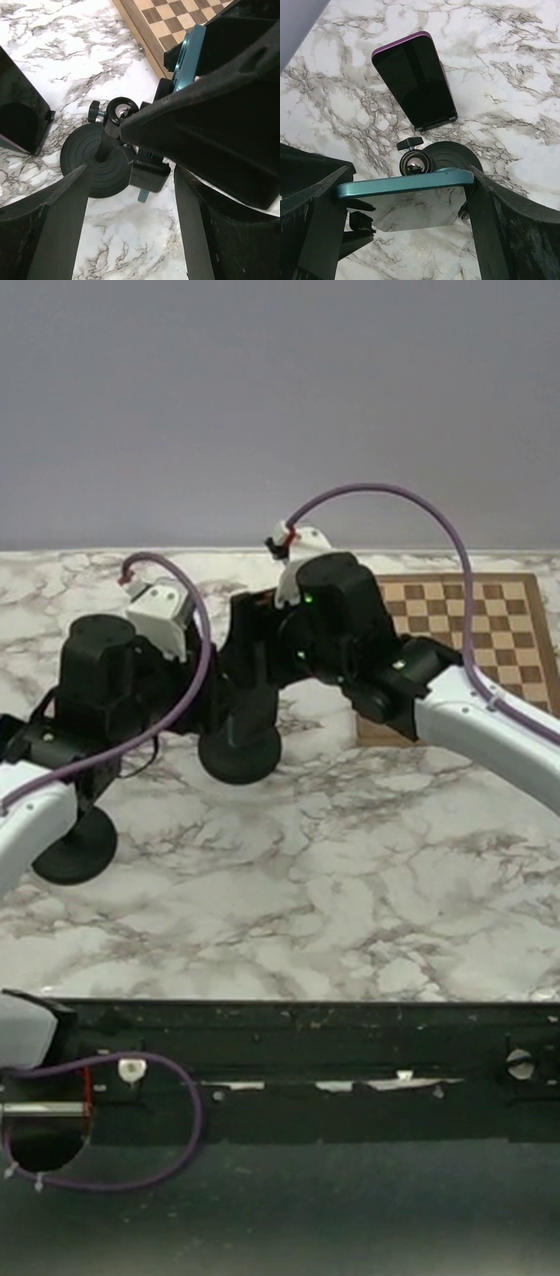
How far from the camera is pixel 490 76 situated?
0.368 m

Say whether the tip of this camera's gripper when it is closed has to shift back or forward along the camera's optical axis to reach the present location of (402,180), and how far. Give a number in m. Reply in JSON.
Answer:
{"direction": "back", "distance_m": 0.043}

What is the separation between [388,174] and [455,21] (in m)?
0.295

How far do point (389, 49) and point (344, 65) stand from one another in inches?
10.01

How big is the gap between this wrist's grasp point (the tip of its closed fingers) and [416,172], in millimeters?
33

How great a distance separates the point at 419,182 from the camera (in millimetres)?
105

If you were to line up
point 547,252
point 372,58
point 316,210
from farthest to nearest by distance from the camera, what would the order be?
point 372,58
point 316,210
point 547,252

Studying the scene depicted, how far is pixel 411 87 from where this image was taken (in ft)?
0.963

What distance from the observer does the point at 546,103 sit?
0.335 metres

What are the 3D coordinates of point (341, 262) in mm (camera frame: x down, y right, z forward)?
(199, -129, 368)

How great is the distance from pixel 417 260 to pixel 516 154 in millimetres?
213

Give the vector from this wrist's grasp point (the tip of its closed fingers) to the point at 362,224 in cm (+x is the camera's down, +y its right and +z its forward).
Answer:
(3.7, -3.2, 0.4)

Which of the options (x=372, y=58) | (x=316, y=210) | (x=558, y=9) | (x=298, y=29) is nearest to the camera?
(x=316, y=210)

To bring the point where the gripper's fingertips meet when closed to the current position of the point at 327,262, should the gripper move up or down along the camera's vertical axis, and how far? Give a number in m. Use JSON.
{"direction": "down", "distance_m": 0.037}

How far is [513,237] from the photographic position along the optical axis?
0.072 m

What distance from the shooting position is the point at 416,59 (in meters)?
0.259

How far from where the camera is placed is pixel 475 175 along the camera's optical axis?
0.397 ft

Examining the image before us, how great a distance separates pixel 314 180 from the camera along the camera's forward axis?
0.179m

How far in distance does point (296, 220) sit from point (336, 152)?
1.171ft

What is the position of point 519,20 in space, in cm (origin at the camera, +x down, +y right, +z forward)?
(-19.8, 16.4, 37.7)

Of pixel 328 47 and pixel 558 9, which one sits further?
pixel 328 47

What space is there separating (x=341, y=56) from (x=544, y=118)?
0.397m

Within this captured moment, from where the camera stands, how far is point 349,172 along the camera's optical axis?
0.140m

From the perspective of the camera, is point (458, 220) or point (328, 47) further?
point (328, 47)

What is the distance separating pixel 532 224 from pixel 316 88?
0.493m

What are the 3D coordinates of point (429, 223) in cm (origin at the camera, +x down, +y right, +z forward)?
(7.2, 0.8, 19.6)

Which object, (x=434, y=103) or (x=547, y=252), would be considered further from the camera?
(x=434, y=103)
